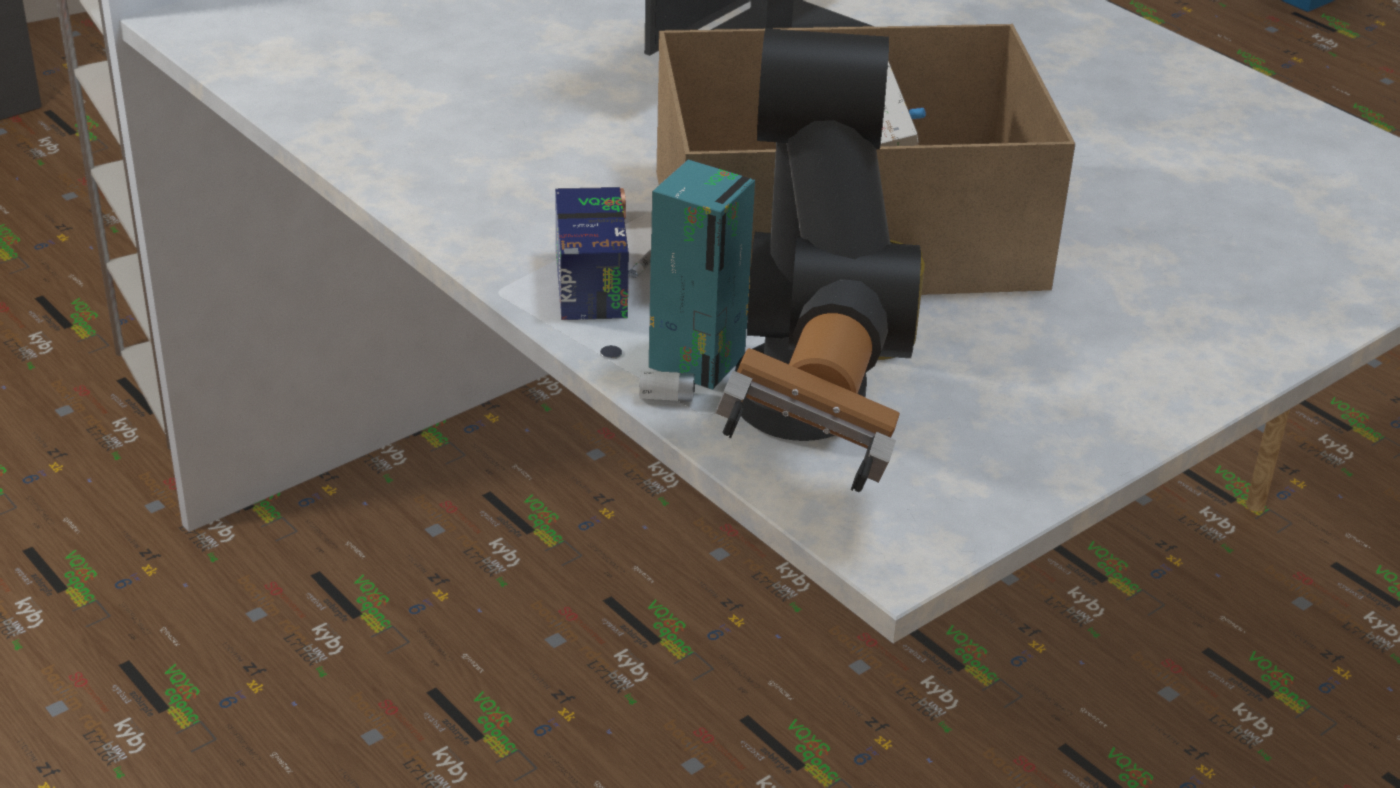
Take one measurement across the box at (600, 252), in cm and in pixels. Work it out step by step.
Actual size ≈ 6.9 cm
Opposite edges: (556, 254), (628, 252)
Size in the image = √((628 − 556)² + (254 − 252)²) = 72 px
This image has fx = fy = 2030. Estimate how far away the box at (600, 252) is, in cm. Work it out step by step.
Depth = focal length × actual size / size in the image = 2030 × 6.9 / 72 = 194.5 cm
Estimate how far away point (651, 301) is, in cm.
189.1
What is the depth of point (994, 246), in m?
2.03
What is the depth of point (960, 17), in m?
2.57
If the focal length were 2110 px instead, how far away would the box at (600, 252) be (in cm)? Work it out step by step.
Depth = focal length × actual size / size in the image = 2110 × 6.9 / 72 = 202.2 cm
